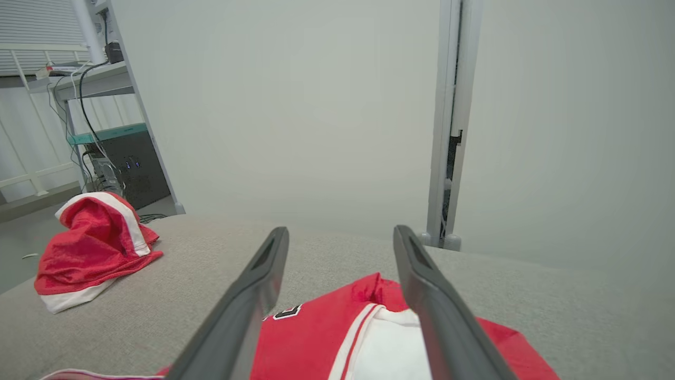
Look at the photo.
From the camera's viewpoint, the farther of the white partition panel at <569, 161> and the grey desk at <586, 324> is the white partition panel.
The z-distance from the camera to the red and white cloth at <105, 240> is 37.8 cm.
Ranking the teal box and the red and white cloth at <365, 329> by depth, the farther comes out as the teal box.
